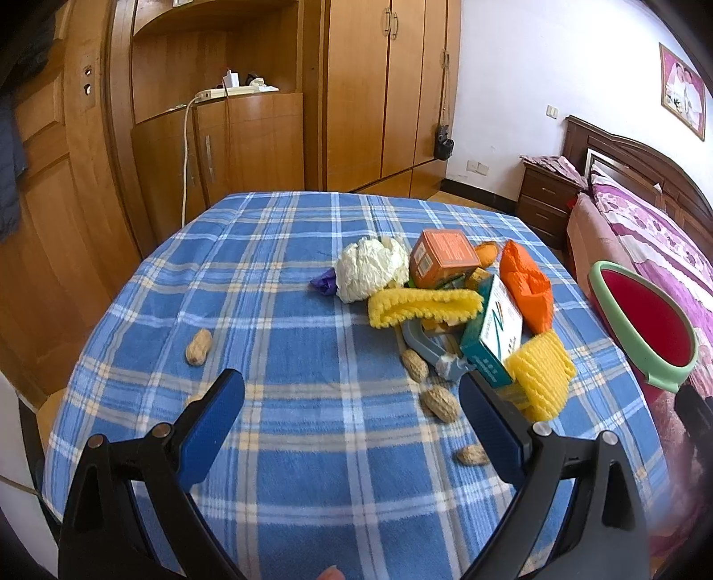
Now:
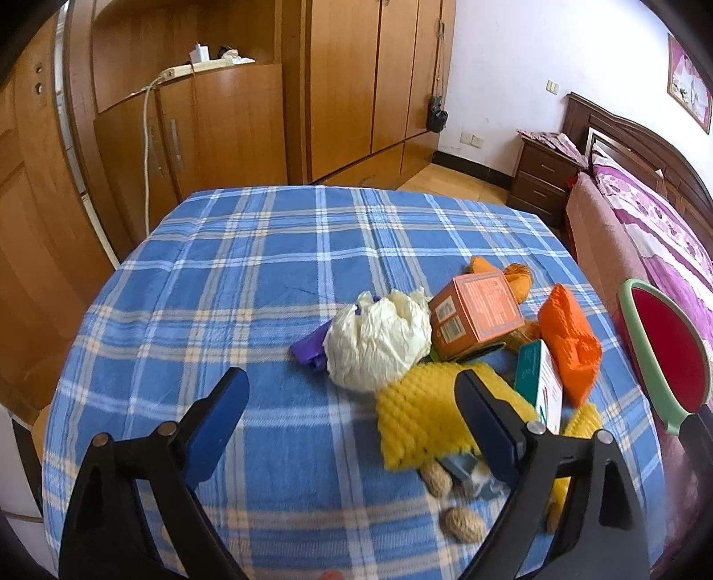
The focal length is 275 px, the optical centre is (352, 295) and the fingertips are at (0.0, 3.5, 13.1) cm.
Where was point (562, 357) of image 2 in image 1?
[514, 287]
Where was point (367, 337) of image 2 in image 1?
[362, 256]
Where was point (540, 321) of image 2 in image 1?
[499, 270]
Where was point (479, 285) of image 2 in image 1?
[443, 235]
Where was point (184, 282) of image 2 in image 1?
[228, 247]
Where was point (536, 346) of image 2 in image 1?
[490, 278]
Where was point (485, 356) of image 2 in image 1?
[449, 283]
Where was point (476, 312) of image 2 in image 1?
[439, 249]
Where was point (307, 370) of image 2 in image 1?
[321, 294]
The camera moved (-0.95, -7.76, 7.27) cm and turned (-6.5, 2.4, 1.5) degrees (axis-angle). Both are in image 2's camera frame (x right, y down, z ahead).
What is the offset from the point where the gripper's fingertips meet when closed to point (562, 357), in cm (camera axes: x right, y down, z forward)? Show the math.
In image 1: (514, 287)
Lens distortion: too large to triangulate
Depth ~ 14.5 cm
Right of the camera ~ 14.4 cm
Down from the camera ~ 4.2 cm
From the fingertips = (right, down, depth) - fingertips = (14.4, 4.2, 14.5) - (0.0, 3.5, 13.1) = (14.4, 0.7, 1.4) cm
Is that point where the fingertips would close? no
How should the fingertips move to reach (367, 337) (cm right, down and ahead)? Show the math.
In image 1: (362, 256)
Lens distortion: small
Without the rotation = (362, 256) rotated by (6.5, -2.4, -1.5) degrees = (349, 223)
Shift in y = 223 - 337 = -114 px
Pixels from centre = 223 - 295 = -72 px
Depth = (focal length * move down - pixels from centre * move ahead) / shift = (275 * (-7.76) - (-72) * 7.27) / (-114) = (-2134 - (-523.44)) / (-114) = -1610.56 / (-114) = 14.1 cm
Right of the camera = (x - centre x) * depth / focal length = (367 - 352) * 14.1 / 275 = 0.8 cm
Down from the camera = (y - centre y) * depth / focal length = (337 - 295) * 14.1 / 275 = 2.2 cm
From the fingertips = (right, down, depth) - fingertips = (0.8, 2.2, 14.1) - (0.0, 3.5, 13.1) = (0.8, -1.3, 1.0) cm
Is that point where the fingertips would close? maybe
